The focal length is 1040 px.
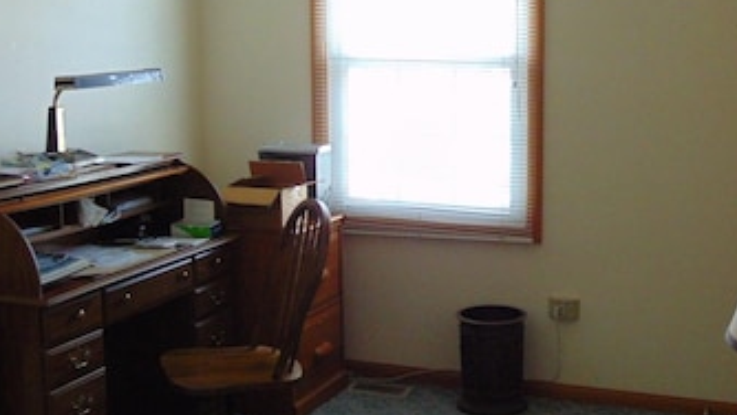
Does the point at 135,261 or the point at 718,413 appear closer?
the point at 135,261

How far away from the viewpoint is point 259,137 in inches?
185

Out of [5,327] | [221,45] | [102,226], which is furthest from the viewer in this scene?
[221,45]

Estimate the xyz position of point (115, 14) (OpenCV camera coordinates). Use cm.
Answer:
(-102, -78, 417)

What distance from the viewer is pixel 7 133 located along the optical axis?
3.64m

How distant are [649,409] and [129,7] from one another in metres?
2.67

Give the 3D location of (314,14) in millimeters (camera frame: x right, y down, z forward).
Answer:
(-234, -837, 4477)

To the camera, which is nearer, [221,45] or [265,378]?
[265,378]

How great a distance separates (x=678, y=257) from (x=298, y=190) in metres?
1.52

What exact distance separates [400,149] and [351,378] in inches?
40.7

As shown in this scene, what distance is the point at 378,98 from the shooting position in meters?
4.46

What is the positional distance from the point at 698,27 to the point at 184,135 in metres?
2.25

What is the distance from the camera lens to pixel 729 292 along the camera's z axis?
159 inches

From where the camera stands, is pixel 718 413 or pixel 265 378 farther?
pixel 718 413

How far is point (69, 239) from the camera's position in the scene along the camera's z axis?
147 inches

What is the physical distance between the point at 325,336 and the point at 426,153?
2.89ft

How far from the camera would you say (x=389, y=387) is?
14.8 ft

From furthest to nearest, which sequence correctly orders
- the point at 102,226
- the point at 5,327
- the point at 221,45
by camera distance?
the point at 221,45
the point at 102,226
the point at 5,327

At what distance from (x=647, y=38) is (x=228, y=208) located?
1758mm

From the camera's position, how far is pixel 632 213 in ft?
13.6

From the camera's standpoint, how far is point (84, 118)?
4.03 m

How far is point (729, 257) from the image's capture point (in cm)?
401

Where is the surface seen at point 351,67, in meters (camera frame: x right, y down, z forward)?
(-0.07, -0.61, 4.48)
